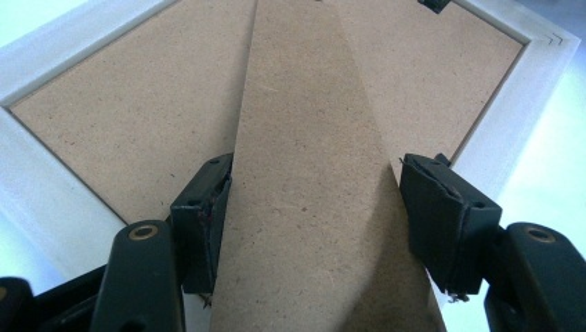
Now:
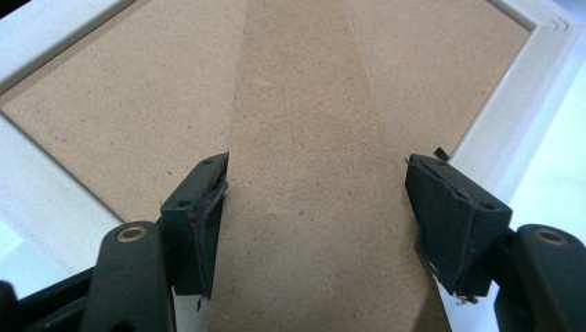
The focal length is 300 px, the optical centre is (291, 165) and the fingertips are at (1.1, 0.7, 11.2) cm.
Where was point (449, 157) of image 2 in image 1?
[451, 162]
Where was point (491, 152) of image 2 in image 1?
[493, 158]
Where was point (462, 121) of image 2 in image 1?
[462, 128]
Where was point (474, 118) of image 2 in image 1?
[474, 125]
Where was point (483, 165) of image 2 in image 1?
[485, 170]
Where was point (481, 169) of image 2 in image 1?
[484, 174]
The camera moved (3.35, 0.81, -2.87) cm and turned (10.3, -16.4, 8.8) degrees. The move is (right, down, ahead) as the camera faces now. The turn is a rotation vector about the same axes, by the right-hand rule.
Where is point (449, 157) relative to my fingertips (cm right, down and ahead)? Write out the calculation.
Match in image 1: (451, 162)
Lens distortion: small
Corrected for the turn = (451, 162) rotated by (-10.3, 16.4, -8.8) degrees = (589, 184)
Shift in x = 589 - 449 = 140 px
Pixels from centre = 589 - 291 = 298 px
Depth = (focal length * move right - pixels from centre * move ahead) / shift = (300 * 3.35 - 298 * (-2.87)) / 140 = (1005 - (-855.26)) / 140 = 1860.26 / 140 = 13.3 cm
Right of the camera = (x - centre x) * depth / focal length = (449 - 291) * 13.3 / 300 = 7.0 cm
Down from the camera = (y - centre y) * depth / focal length = (157 - 165) * 13.3 / 300 = -0.4 cm
From the fingertips = (right, down, depth) - fingertips = (7.0, -0.4, 13.3) - (1.1, 0.7, 11.2) = (5.9, -1.1, 2.1) cm
Between the fingers? no
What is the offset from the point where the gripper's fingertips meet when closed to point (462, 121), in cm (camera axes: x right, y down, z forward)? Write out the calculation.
Match in image 1: (462, 128)
Lens distortion: small
Corrected for the turn = (462, 128) rotated by (-10.3, 16.4, -8.8) degrees = (592, 141)
Shift in x = 592 - 462 = 130 px
Pixels from centre = 592 - 291 = 301 px
Depth = (focal length * move right - pixels from centre * move ahead) / shift = (300 * 3.35 - 301 * (-2.87)) / 130 = (1005 - (-863.87)) / 130 = 1868.87 / 130 = 14.4 cm
Right of the camera = (x - centre x) * depth / focal length = (462 - 291) * 14.4 / 300 = 8.2 cm
Down from the camera = (y - centre y) * depth / focal length = (121 - 165) * 14.4 / 300 = -2.1 cm
From the fingertips = (right, down, depth) - fingertips = (8.2, -2.1, 14.4) - (1.1, 0.7, 11.2) = (7.1, -2.8, 3.2) cm
Between the fingers? no
